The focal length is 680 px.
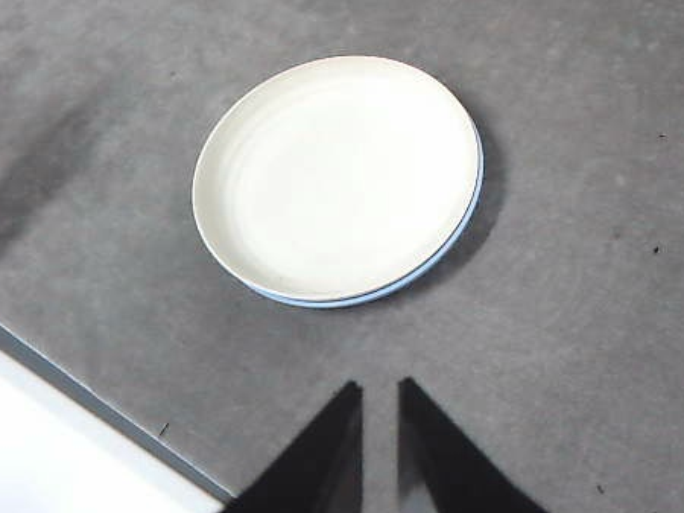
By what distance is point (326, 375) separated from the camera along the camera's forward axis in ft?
1.427

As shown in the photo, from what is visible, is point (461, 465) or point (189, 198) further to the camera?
point (189, 198)

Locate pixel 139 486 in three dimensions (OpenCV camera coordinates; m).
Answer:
(-0.125, 0.141, 0.436)

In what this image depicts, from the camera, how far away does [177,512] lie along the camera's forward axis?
0.420 meters

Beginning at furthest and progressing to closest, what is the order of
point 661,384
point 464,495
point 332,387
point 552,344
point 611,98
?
point 611,98 > point 332,387 > point 552,344 > point 661,384 > point 464,495

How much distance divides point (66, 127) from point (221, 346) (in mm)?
283

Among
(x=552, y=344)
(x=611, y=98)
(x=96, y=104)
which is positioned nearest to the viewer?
(x=552, y=344)

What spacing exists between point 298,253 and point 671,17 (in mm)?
322

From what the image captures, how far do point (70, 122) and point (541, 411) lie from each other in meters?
0.473

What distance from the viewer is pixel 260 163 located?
52.7 cm

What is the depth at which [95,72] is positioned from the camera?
2.122ft

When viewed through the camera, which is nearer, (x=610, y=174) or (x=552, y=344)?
(x=552, y=344)

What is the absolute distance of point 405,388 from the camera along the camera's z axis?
133mm

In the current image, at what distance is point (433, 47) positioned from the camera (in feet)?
1.783

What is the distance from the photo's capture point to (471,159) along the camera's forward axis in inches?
17.94

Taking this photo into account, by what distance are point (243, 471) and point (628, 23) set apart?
414 millimetres

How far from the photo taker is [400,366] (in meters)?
0.423

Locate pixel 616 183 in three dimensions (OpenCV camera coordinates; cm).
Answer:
(17.9, -4.8, 43.9)

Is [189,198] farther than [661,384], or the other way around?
[189,198]

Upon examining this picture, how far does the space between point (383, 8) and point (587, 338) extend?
0.337 metres

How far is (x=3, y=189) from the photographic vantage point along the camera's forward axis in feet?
1.981

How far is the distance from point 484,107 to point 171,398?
0.300 meters

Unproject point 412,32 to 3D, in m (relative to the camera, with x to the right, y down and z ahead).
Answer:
(0.058, -0.184, 0.559)
